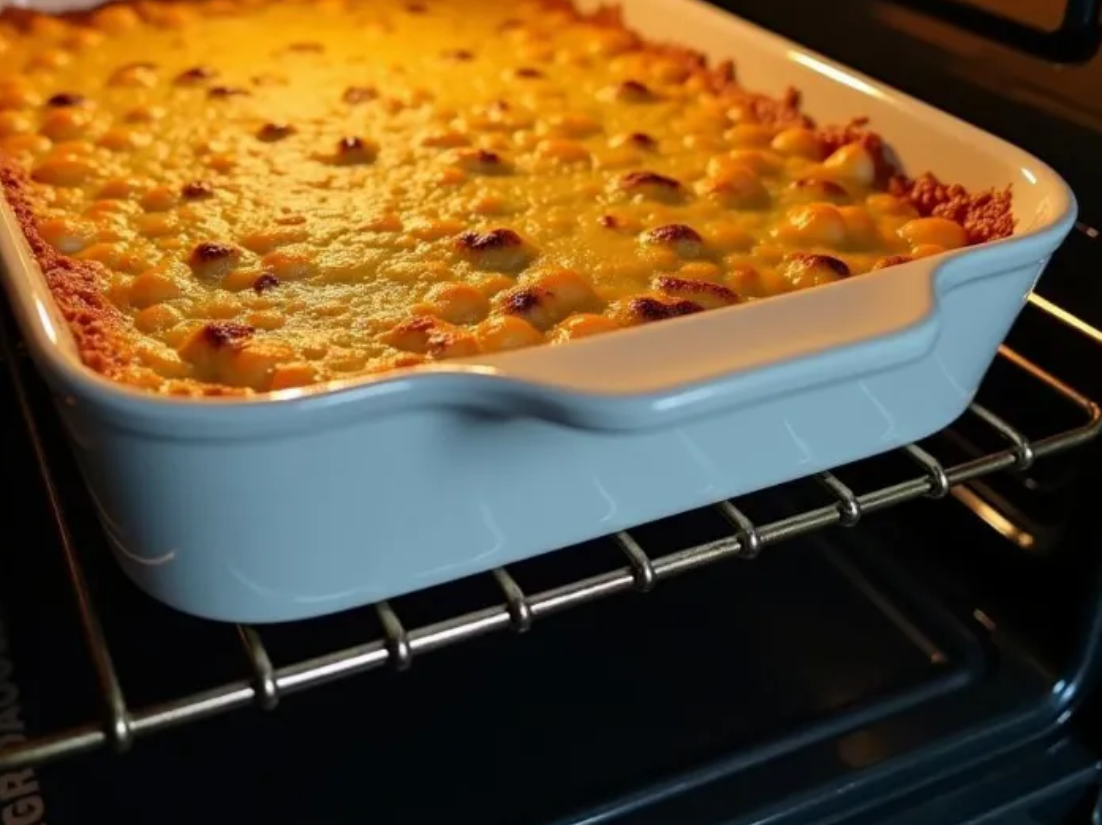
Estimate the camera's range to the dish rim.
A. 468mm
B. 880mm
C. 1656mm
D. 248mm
A
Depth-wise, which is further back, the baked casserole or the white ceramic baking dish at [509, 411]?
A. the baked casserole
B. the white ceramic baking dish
A
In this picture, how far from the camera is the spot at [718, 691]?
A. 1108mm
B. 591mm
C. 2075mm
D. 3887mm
B
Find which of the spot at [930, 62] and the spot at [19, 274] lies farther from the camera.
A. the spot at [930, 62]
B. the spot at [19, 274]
A
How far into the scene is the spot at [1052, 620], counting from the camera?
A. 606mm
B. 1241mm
A
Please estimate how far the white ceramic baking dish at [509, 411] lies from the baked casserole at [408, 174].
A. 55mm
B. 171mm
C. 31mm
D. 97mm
B
